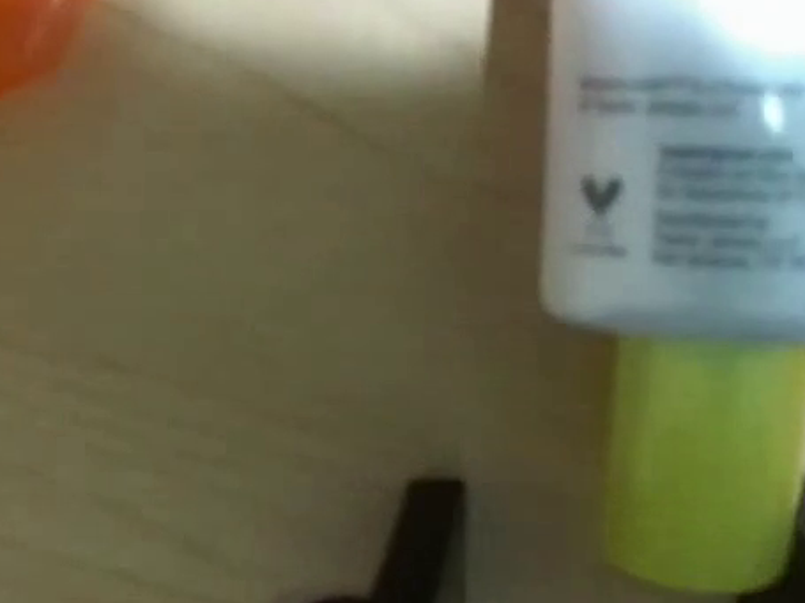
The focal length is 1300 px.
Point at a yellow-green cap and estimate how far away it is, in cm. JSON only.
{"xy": [710, 398], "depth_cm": 13.4}
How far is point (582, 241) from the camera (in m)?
0.131
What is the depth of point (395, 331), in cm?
15.7
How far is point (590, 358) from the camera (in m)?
0.160
